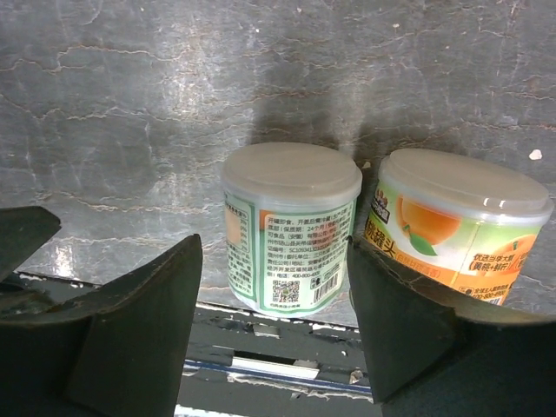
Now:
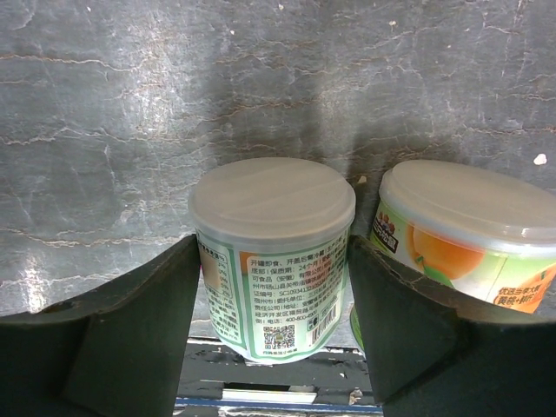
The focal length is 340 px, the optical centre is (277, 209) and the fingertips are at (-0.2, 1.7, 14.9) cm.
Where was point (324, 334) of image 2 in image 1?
[325, 297]
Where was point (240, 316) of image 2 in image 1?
[254, 270]
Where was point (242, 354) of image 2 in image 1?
[253, 308]
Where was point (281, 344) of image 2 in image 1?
[286, 298]
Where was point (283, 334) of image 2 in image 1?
[289, 289]
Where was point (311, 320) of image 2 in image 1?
[314, 279]
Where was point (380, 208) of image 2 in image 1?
[378, 187]
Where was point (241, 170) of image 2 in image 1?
[262, 150]
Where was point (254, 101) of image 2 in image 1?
[273, 90]
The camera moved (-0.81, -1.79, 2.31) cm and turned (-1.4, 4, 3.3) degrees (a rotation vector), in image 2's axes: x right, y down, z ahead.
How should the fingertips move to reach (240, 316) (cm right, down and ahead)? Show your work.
Same point in image 1: (254, 270)
Lens distortion: small
Corrected for the turn = (254, 270) rotated by (1.4, -4, -3.3) degrees = (233, 264)
Shift in y = 264 − 316 = -52 px
Pixels from centre = 264 − 209 = 55 px
Depth = (focal length × move down − pixels from centre × move ahead) / shift = (340 × (-1.79) − 55 × 2.31) / (-52) = (-608.6 − 127.05) / (-52) = -735.65 / (-52) = 14.1 cm
Right of the camera = (x − centre x) × depth / focal length = (240 − 277) × 14.1 / 340 = -1.5 cm
Down from the camera = (y − centre y) × depth / focal length = (316 − 209) × 14.1 / 340 = 4.4 cm
Offset = (right, down, depth) − fingertips = (-1.5, 4.4, 14.1) − (-0.2, 1.7, 14.9) = (-1.3, 2.7, -0.8) cm
Would the fingertips close on that exact spot? maybe
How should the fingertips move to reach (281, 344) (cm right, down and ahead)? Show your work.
Same point in image 1: (286, 298)
Lens distortion: small
Corrected for the turn = (286, 298) rotated by (1.4, -4, -3.3) degrees = (267, 289)
Shift in y = 289 − 344 = -55 px
Pixels from centre = 289 − 209 = 80 px
Depth = (focal length × move down − pixels from centre × move ahead) / shift = (340 × (-1.79) − 80 × 2.31) / (-55) = (-608.6 − 184.8) / (-55) = -793.4 / (-55) = 14.4 cm
Right of the camera = (x − centre x) × depth / focal length = (281 − 277) × 14.4 / 340 = 0.2 cm
Down from the camera = (y − centre y) × depth / focal length = (344 − 209) × 14.4 / 340 = 5.7 cm
Offset = (right, down, depth) − fingertips = (0.2, 5.7, 14.4) − (-0.2, 1.7, 14.9) = (0.4, 4.0, -0.5) cm
Would the fingertips close on that exact spot? no
